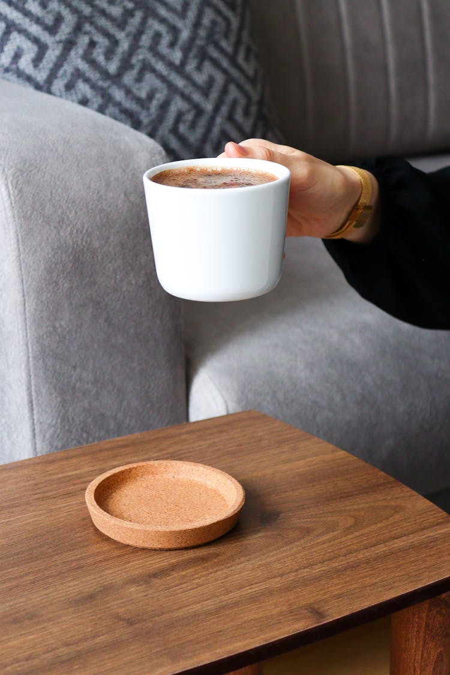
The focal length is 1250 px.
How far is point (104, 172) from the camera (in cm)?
101.6
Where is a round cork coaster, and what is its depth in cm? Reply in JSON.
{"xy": [164, 504], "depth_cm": 76.3}
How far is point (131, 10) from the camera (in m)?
1.20
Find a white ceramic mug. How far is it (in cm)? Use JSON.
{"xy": [218, 233], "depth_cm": 73.3}
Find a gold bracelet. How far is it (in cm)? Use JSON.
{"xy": [358, 207], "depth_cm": 97.9}
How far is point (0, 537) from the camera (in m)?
0.74
